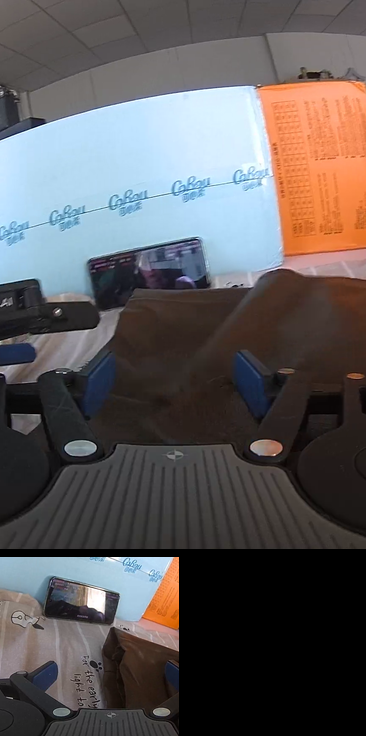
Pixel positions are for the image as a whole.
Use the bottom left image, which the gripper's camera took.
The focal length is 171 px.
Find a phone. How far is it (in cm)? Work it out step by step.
Location: (82, 606)
Endpoints: (78, 621), (85, 584)
Span in the image = sqrt((85 - 78)**2 + (621 - 584)**2) = 38 px
Physical span ~ 7.3 cm
Depth = focal length * physical span / span in the image = 171 * 7.3 / 38 = 32.9 cm
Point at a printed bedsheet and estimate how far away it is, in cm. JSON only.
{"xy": [65, 646], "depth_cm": 23.3}
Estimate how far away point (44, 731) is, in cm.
4.7
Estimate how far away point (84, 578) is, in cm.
31.8
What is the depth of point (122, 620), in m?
0.41
